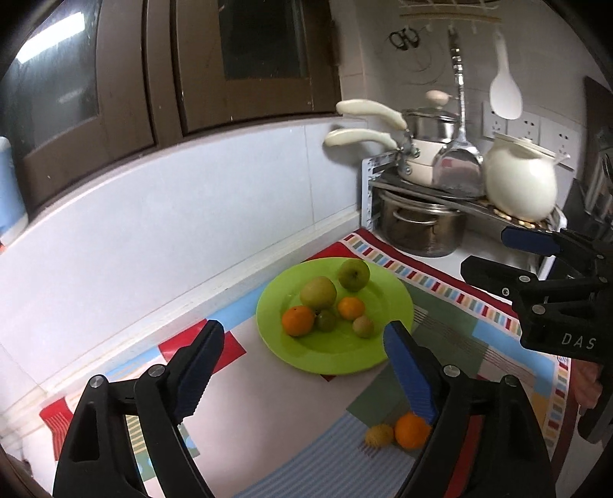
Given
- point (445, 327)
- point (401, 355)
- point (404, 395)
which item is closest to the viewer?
point (401, 355)

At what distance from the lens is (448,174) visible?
0.322m

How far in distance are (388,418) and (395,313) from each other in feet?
0.477

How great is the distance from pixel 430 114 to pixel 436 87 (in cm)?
12.3

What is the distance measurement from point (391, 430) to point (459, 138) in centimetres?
41.4

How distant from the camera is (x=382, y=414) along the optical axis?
0.659 ft

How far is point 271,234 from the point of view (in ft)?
1.241

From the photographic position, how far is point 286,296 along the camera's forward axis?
0.351 m

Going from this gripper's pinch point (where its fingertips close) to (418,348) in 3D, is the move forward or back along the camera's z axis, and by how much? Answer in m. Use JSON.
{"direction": "back", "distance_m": 0.047}

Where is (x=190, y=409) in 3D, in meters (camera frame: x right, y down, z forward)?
(-0.041, 0.054, 0.065)

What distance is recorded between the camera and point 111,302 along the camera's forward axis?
22.5cm

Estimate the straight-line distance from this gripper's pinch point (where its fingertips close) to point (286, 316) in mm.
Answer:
164

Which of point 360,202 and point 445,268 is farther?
point 360,202

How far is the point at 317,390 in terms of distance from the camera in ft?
0.772

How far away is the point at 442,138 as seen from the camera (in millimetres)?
319

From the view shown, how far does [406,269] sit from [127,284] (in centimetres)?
44.1

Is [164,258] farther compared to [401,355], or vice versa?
[164,258]

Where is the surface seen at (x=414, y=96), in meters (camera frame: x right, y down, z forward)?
(0.242, -0.358, 0.381)

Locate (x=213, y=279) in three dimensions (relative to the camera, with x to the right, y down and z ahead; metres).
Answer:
(-0.134, 0.030, 0.330)

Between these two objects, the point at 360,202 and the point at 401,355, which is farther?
the point at 360,202

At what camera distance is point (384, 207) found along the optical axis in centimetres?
43.8

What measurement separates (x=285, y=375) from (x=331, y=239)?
0.916 ft

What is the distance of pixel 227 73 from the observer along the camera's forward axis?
27.0 cm

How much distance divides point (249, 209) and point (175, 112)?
190 millimetres

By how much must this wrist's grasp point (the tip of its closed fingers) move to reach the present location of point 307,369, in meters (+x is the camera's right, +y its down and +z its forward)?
(0.004, 0.087, 0.111)

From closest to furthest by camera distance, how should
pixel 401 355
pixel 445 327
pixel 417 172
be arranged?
1. pixel 401 355
2. pixel 445 327
3. pixel 417 172

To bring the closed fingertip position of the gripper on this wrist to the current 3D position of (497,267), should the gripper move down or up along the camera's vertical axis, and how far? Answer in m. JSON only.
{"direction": "up", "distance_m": 0.030}
